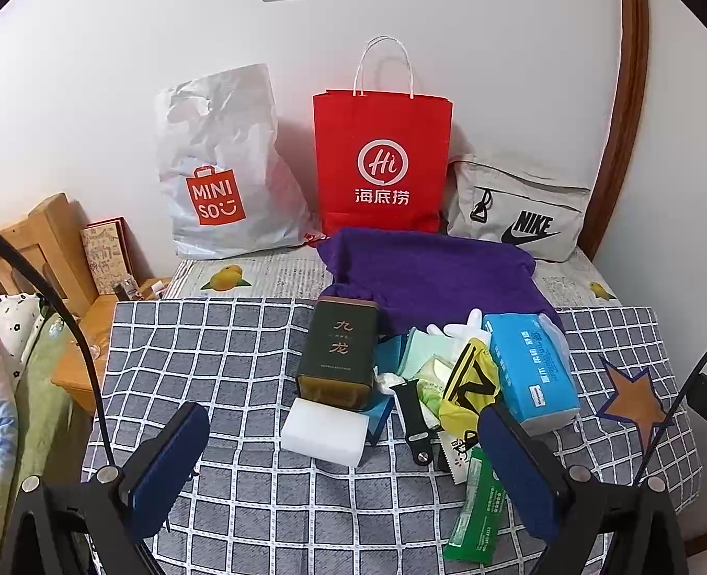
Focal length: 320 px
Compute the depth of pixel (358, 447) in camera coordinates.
28.0 centimeters.
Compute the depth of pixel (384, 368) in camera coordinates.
39.5 centimeters.
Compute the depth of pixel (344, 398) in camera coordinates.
33.5 centimeters.
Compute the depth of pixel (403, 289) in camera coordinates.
50.4 centimeters.
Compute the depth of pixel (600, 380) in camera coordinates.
37.1 centimeters.
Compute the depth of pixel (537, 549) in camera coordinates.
20.6 centimeters.
